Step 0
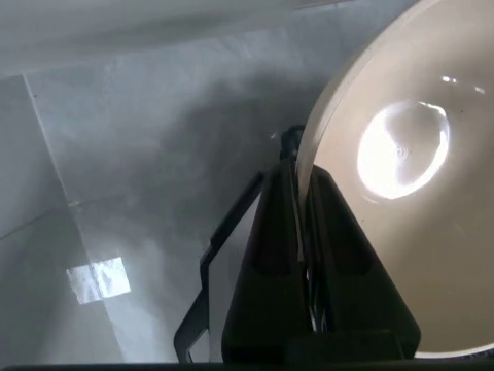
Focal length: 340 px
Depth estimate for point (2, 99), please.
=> ~52.6cm
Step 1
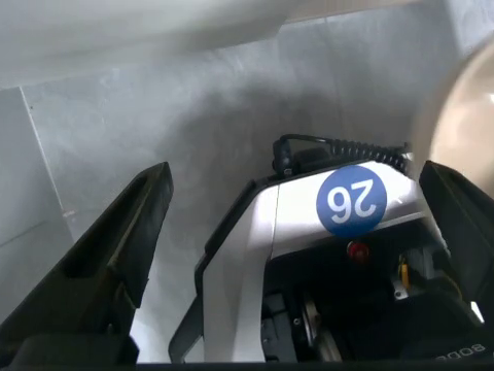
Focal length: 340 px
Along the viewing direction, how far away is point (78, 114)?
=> ~61.3cm
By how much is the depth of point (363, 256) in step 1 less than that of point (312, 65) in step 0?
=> 17.1cm
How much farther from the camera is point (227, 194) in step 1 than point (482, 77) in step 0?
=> 52.0cm
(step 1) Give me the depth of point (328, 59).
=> ~63.0cm
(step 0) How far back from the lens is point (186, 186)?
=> ~64.9cm
